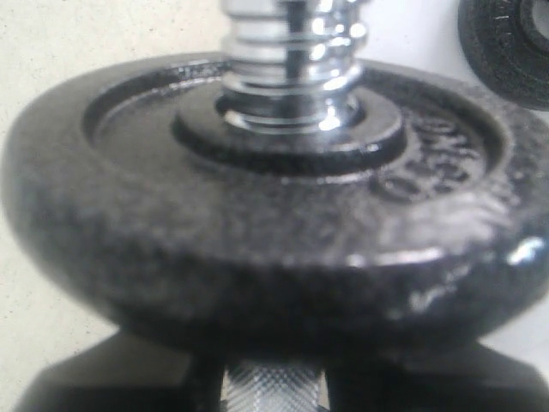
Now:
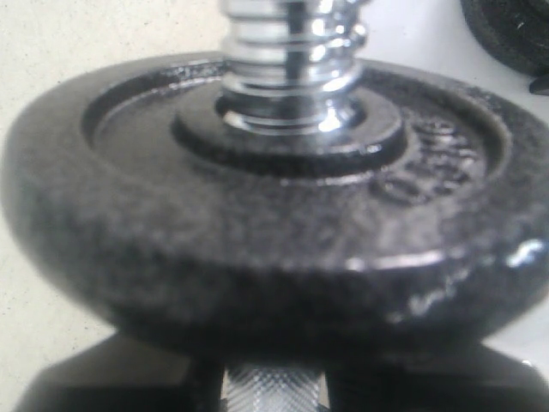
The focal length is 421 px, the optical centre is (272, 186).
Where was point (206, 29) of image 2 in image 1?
[210, 36]
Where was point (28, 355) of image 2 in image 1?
[30, 359]
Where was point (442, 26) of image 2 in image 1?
[444, 34]
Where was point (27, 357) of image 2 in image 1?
[29, 361]
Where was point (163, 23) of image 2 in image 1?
[168, 29]
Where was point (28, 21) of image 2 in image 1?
[34, 25]
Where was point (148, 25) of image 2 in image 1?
[153, 31]
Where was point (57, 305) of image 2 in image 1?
[59, 308]
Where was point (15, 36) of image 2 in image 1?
[20, 41]
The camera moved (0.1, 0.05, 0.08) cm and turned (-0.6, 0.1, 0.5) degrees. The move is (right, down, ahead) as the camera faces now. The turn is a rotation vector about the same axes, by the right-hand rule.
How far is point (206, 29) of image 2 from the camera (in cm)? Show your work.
In image 1: (210, 36)
Lens distortion: small
Without the rotation = (210, 36) rotated by (0.6, -0.1, -0.5) degrees = (208, 32)
Parallax in y = 32 − 29 = 3 px, too small to triangulate
Estimated depth ≈ 21.6 cm
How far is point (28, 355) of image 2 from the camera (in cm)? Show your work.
In image 1: (30, 359)
Lens distortion: small
Without the rotation = (30, 359) rotated by (0.6, -0.1, -0.5) degrees = (32, 356)
Parallax in x = 32 − 28 = 4 px, too small to triangulate
Estimated depth ≈ 20.1 cm
